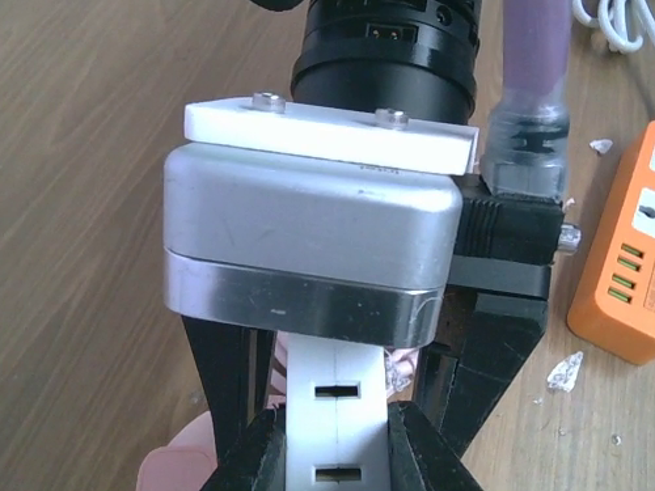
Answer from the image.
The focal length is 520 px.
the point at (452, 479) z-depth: 0.062 m
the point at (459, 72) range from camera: 0.149 m
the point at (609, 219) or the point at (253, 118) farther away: The point at (609, 219)
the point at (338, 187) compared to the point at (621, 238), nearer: The point at (338, 187)
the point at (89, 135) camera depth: 0.343 m
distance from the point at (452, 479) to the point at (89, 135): 0.345 m
